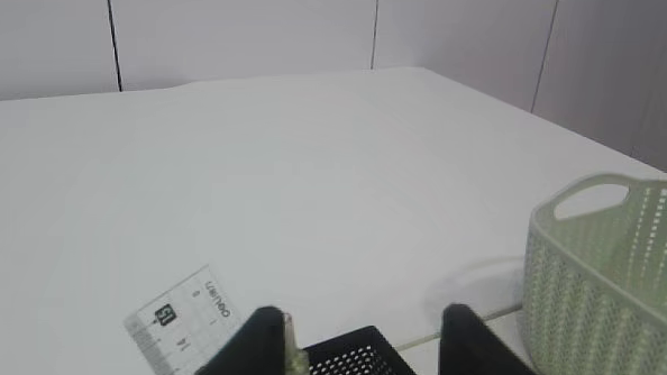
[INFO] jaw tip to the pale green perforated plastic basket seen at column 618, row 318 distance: 0.18 m
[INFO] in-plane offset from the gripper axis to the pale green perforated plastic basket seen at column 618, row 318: right by 0.12 m and down by 0.07 m
